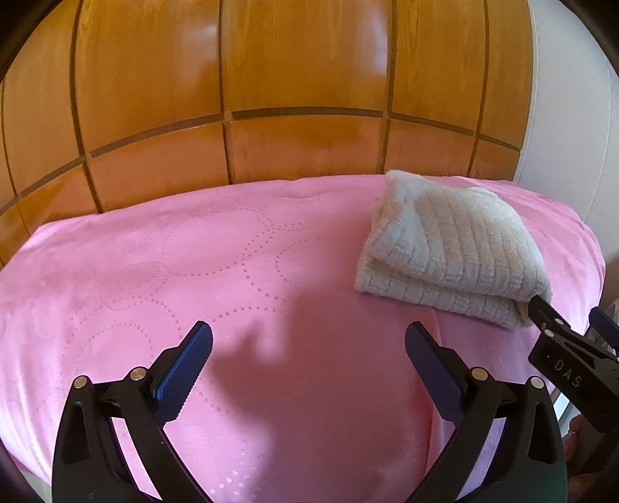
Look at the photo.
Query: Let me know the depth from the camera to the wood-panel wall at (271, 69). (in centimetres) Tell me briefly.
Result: Close to 37.8 cm.
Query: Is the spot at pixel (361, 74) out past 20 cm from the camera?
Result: Yep
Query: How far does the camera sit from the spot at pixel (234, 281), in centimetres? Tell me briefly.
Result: Around 24.2 cm.
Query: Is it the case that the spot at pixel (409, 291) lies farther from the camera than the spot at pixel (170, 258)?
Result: Nope
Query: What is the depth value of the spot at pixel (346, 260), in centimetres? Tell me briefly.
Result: 27.1 cm from the camera.
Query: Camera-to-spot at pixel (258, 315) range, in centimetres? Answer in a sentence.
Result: The depth is 20.9 cm.
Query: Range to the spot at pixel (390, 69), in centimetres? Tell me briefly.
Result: 41.9 cm or so.
